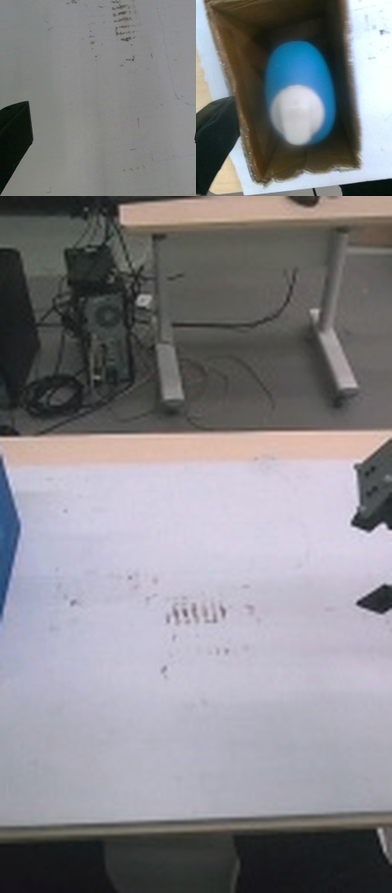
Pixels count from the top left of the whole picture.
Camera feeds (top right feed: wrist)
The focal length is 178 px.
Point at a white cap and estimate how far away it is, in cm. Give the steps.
Location: (297, 117)
Opposite edges: (278, 94), (316, 132)
Size in pixels = sqrt((316 - 278)^2 + (132 - 94)^2) = 54 px
Physical size: about 4.0 cm
Depth = focal length * physical size / size in pixels = 178 * 4.0 / 54 = 13.2 cm
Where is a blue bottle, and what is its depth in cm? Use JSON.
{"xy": [300, 73], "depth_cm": 13.1}
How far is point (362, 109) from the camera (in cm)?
29.8
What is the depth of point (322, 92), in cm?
13.3
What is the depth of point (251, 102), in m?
0.170
